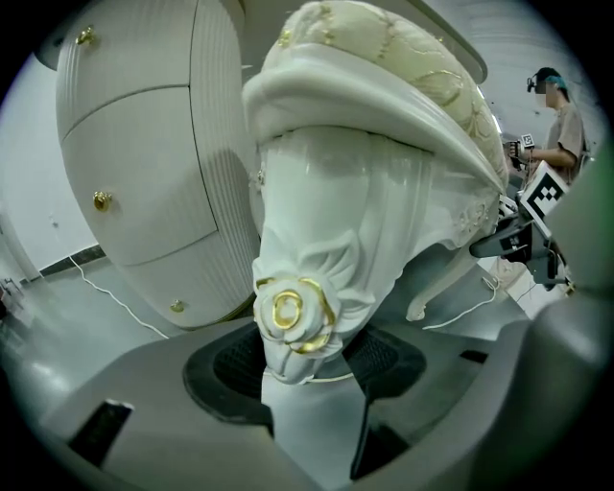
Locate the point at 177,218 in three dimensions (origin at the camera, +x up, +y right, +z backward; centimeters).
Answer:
(4.0, -19.7, -17.5)

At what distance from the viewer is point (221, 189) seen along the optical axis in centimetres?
20.5

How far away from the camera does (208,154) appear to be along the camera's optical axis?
0.551 feet

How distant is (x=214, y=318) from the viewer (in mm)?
303

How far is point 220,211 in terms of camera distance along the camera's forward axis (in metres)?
0.22

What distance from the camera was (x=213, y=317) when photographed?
0.30 metres

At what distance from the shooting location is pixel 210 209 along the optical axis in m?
0.21

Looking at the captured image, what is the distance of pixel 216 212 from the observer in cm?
21.6

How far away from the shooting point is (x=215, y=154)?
0.17m

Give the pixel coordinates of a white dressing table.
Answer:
[143,162]
